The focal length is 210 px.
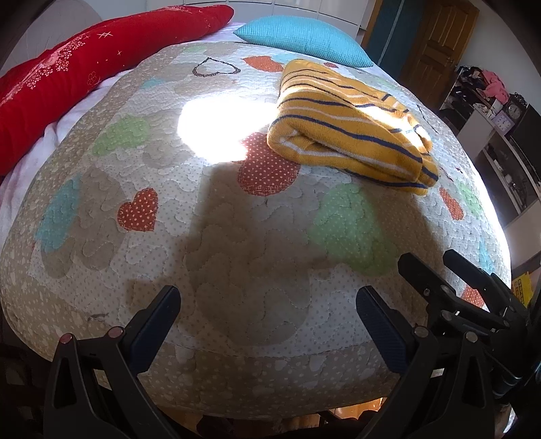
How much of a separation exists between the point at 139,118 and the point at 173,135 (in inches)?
3.25

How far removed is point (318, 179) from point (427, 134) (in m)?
0.172

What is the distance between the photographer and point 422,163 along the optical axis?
16.4 centimetres

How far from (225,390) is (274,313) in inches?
2.56

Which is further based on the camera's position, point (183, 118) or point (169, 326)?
point (183, 118)

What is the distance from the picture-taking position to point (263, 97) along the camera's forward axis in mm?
275

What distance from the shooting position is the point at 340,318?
13.3 cm

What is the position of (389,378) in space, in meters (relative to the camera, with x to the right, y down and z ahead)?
(0.098, 0.124, 0.113)

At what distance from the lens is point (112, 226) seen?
5.36 inches

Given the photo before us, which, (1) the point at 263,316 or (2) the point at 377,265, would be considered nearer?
(1) the point at 263,316

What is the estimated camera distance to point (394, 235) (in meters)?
0.175

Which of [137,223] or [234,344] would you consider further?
[137,223]

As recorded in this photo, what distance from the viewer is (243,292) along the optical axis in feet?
0.436

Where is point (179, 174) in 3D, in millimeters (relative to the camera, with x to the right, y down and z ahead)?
(-83, -49, 178)

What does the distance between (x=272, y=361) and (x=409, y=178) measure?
8.44 inches

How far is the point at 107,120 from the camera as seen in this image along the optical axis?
21.1cm

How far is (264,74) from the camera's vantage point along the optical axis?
0.342m

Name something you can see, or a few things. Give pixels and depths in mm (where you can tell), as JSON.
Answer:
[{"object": "blue pillow", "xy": [304, 37]}, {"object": "quilted bed cover", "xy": [216, 236], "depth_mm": 150}, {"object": "red blanket", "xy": [85, 74]}]
